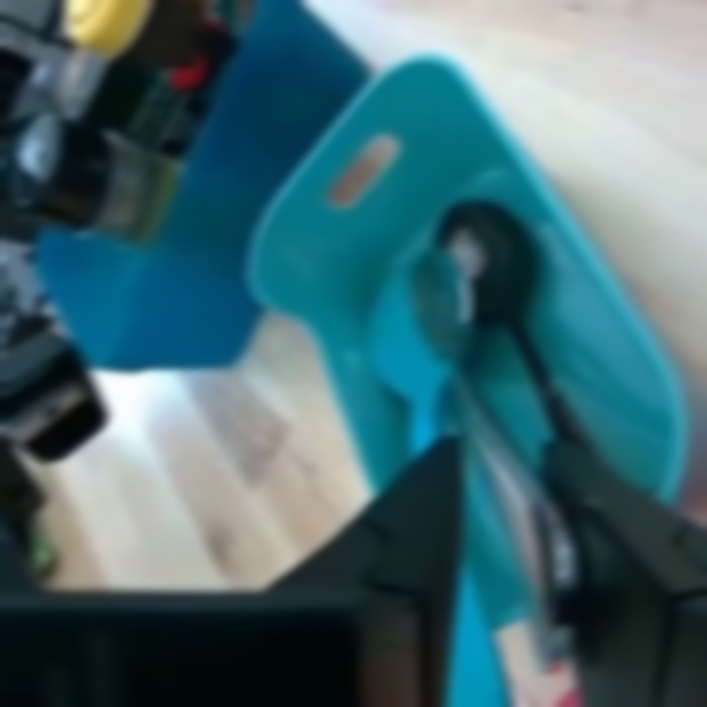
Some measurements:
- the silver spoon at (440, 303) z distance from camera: 8.3 in
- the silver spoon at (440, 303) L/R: Left
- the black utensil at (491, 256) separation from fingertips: 4.4 in
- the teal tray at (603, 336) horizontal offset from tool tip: Right 1.5 in
